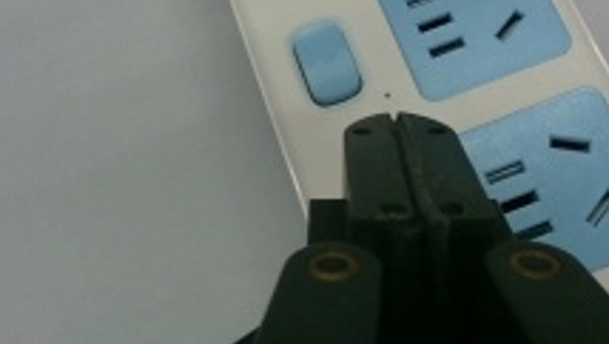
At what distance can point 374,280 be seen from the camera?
69 millimetres

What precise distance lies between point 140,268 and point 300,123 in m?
0.060

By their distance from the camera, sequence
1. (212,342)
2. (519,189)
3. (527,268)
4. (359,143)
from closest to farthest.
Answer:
1. (527,268)
2. (359,143)
3. (519,189)
4. (212,342)

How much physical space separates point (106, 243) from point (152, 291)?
0.018m

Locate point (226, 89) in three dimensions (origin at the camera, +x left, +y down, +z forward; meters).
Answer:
(0.021, -0.023, 0.168)

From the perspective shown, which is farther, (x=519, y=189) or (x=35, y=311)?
(x=35, y=311)

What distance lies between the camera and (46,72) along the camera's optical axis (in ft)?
0.584

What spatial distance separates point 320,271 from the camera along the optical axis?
73mm

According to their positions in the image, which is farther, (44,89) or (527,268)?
(44,89)

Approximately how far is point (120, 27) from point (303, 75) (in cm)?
7.2

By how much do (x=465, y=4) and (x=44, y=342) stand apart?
12.9 cm

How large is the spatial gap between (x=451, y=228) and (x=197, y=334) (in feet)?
0.311

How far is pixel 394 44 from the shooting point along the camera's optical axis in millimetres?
132

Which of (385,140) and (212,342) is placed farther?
(212,342)

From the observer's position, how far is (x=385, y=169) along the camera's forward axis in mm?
88

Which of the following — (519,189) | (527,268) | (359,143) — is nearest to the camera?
(527,268)

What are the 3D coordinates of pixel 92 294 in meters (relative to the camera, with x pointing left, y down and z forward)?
(0.052, 0.030, 0.160)

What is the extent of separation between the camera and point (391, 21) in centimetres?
13.3

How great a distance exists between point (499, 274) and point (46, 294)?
12.8 cm

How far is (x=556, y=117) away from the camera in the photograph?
4.81 inches

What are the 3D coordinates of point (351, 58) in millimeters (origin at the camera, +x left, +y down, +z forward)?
(-10, -24, 131)

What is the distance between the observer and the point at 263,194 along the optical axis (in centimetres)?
15.9

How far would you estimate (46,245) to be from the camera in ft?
0.541
